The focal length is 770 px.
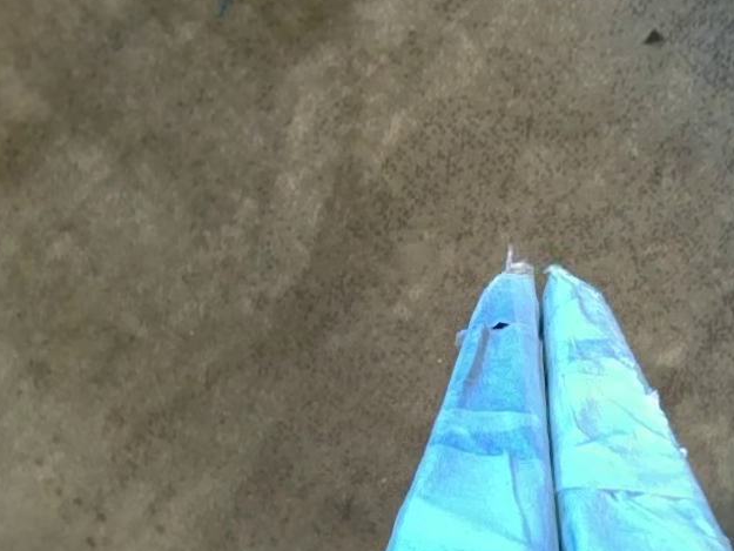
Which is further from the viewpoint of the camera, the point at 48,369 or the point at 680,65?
the point at 48,369

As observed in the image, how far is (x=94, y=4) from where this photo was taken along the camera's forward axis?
594 mm

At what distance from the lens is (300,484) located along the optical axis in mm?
563

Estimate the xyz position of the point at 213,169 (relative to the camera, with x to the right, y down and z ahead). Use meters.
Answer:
(-0.110, -0.076, 0.579)

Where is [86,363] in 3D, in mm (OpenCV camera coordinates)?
(-204, 66, 584)

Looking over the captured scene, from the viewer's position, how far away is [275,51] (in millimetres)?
578

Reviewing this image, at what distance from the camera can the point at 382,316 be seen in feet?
1.842

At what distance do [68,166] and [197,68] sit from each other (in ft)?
0.388

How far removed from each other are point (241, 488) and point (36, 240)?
0.235 m

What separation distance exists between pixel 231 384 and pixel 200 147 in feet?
0.575

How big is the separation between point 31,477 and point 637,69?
21.27 inches

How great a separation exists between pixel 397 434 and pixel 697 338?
0.234 metres

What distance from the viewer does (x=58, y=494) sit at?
1.915 ft

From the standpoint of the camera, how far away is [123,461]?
0.578 meters

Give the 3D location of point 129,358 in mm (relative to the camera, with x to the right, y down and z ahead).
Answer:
(-172, 63, 581)

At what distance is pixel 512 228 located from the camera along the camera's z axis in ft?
1.815

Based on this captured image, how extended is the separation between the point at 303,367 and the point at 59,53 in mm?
289

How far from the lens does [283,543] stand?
563mm

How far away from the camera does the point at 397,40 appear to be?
1.864ft
